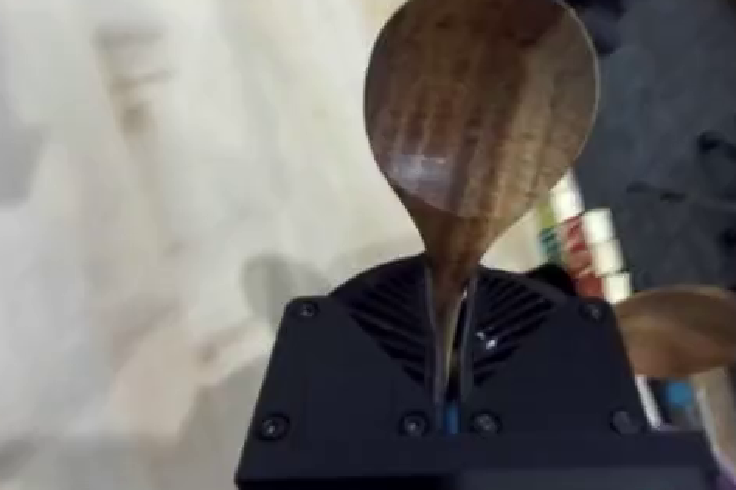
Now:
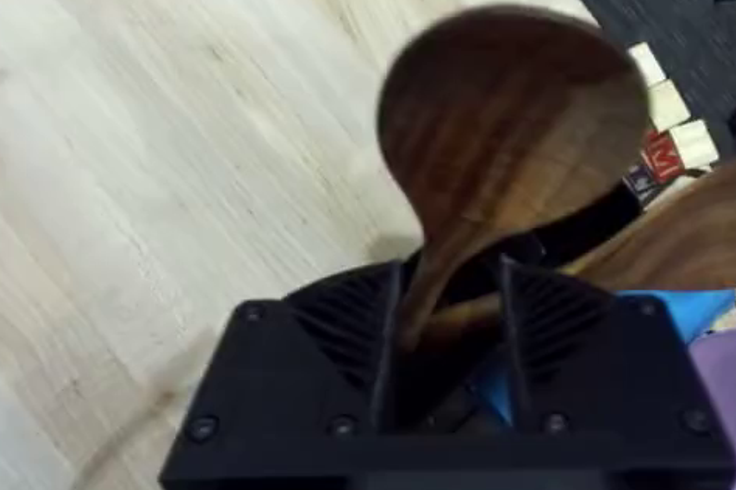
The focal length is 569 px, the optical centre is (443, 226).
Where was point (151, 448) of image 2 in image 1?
[188, 389]
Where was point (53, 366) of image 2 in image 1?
[138, 302]
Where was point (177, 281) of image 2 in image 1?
[245, 268]
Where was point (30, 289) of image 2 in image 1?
[140, 238]
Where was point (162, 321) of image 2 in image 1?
[226, 295]
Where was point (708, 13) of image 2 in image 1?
[622, 195]
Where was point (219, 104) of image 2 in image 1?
[312, 151]
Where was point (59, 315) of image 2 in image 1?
[154, 265]
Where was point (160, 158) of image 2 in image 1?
[260, 175]
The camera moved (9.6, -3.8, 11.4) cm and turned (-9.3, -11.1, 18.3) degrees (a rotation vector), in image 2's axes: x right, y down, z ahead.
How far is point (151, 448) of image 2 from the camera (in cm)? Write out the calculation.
In image 1: (188, 389)
Lens distortion: small
Corrected for the turn = (188, 389) rotated by (9.3, 11.1, -18.3) degrees = (360, 336)
Parallax in x = 360 - 151 = 209 px
Pixels from centre = 360 - 443 = -83 px
Depth = (focal length * move right - pixels from centre * move ahead) / parallax = (569 * 9.6 - (-83) * 11.4) / 209 = (5462.4 - (-946.2)) / 209 = 6408.6 / 209 = 30.7 cm
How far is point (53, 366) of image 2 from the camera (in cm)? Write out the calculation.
In image 1: (138, 302)
Lens distortion: small
Corrected for the turn = (138, 302) rotated by (9.3, 11.1, -18.3) degrees = (292, 275)
Parallax in x = 292 - 53 = 239 px
Pixels from centre = 292 - 443 = -151 px
Depth = (focal length * move right - pixels from centre * move ahead) / parallax = (569 * 9.6 - (-151) * 11.4) / 239 = (5462.4 - (-1721.4)) / 239 = 7183.8 / 239 = 30.1 cm
